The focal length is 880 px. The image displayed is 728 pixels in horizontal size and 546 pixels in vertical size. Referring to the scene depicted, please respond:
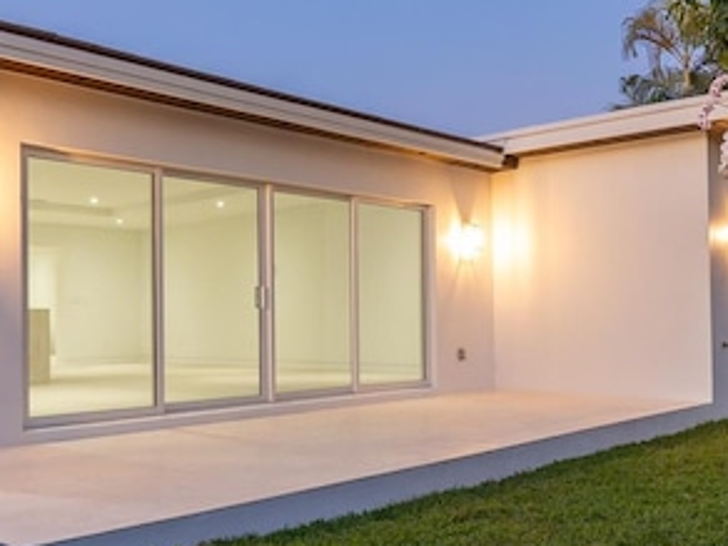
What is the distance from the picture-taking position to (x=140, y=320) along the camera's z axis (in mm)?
7661

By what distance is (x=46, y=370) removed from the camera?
7.12 metres

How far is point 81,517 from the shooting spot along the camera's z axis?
3.98 m

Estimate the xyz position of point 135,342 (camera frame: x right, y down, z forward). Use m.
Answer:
(-2.06, 0.63, 7.70)

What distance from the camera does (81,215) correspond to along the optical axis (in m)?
7.64

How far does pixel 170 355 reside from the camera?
7605 mm

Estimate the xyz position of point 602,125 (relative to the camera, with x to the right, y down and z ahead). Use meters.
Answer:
(2.50, -1.54, 9.74)

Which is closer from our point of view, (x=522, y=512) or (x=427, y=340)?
(x=522, y=512)

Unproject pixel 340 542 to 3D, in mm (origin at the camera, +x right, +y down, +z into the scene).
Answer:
(-121, 1328, 4241)

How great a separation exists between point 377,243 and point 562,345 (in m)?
2.51

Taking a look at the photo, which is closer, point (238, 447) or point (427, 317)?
point (238, 447)

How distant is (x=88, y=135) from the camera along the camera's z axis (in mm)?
6675

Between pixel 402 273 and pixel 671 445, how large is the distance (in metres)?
3.55

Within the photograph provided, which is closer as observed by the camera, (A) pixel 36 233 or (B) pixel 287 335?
(A) pixel 36 233

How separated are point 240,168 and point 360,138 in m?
1.41

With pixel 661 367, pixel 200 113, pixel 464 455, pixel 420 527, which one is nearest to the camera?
pixel 420 527

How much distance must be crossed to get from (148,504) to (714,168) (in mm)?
7405

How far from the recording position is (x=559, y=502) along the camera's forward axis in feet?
16.9

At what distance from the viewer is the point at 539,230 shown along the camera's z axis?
1050 cm

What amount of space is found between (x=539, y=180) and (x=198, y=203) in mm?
4327

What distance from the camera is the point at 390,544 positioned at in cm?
419

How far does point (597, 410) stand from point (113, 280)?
15.5 ft

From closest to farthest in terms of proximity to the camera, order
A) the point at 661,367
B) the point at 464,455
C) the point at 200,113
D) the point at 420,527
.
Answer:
the point at 420,527 < the point at 464,455 < the point at 200,113 < the point at 661,367
